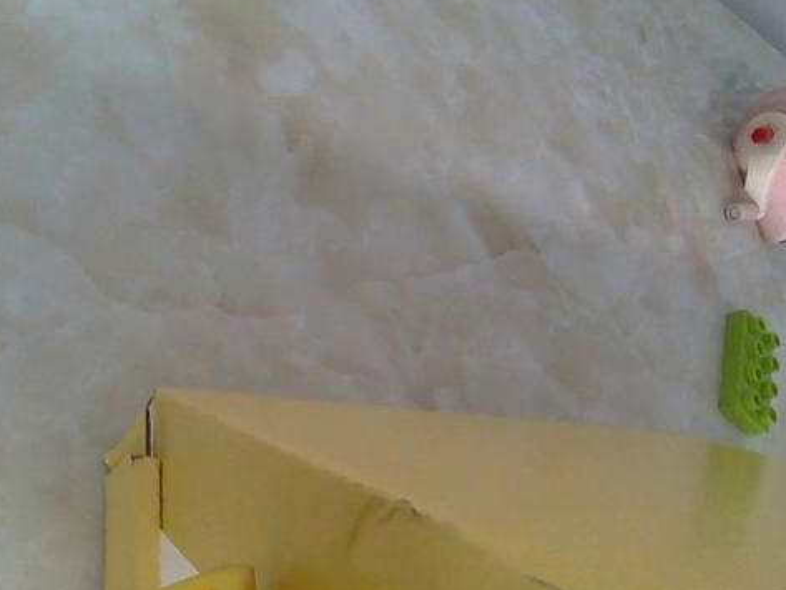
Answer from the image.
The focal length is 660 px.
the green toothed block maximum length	6.6 cm
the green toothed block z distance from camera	34.7 cm
